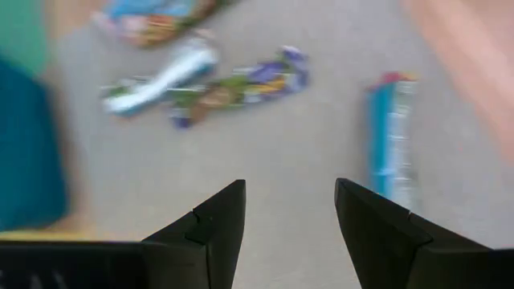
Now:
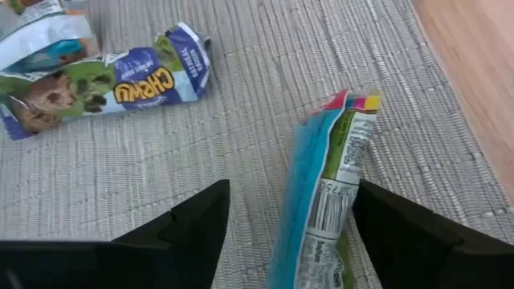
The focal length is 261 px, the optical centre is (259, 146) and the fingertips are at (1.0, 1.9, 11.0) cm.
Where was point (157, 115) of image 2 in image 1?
[274, 102]
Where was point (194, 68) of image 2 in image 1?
[300, 71]
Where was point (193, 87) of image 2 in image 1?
[299, 82]
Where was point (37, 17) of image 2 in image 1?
[186, 52]
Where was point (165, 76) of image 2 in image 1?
[281, 77]
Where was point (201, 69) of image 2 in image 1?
[304, 71]
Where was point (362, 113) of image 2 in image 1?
[407, 81]
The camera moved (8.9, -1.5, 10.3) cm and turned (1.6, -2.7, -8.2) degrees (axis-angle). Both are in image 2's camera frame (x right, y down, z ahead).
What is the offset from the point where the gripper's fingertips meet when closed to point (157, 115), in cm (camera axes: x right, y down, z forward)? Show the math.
Same point in image 1: (274, 102)
Lens distortion: small
Without the rotation = (274, 102) rotated by (-1.6, 2.7, 8.2) degrees = (292, 113)
Disparity in x = 292 − 157 = 135 px
Pixels from centre = 292 − 259 = 33 px
Depth = (focal length × move right − pixels from centre × move ahead) / disparity = (261 × 8.9 − 33 × 10.3) / 135 = (2322.9 − 339.9) / 135 = 1983 / 135 = 14.7 cm
Right of the camera = (x − centre x) × depth / focal length = (157 − 259) × 14.7 / 261 = -5.7 cm
Down from the camera = (y − centre y) × depth / focal length = (115 − 146) × 14.7 / 261 = -1.7 cm
Offset = (right, down, depth) − fingertips = (-5.7, -1.7, 14.7) − (1.0, 1.9, 11.0) = (-6.7, -3.6, 3.7) cm
Between the fingers? no
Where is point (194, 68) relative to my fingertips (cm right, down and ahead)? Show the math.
Same point in image 1: (300, 71)
Lens distortion: small
Without the rotation = (300, 71) rotated by (-1.6, 2.7, 8.2) degrees = (322, 86)
Disparity in x = 322 − 194 = 128 px
Pixels from centre = 322 − 259 = 63 px
Depth = (focal length × move right − pixels from centre × move ahead) / disparity = (261 × 8.9 − 63 × 10.3) / 128 = (2322.9 − 648.9) / 128 = 1674 / 128 = 13.1 cm
Right of the camera = (x − centre x) × depth / focal length = (194 − 259) × 13.1 / 261 = -3.3 cm
Down from the camera = (y − centre y) × depth / focal length = (68 − 146) × 13.1 / 261 = -3.9 cm
Offset = (right, down, depth) − fingertips = (-3.3, -3.9, 13.1) − (1.0, 1.9, 11.0) = (-4.3, -5.8, 2.1) cm
Between the fingers? no
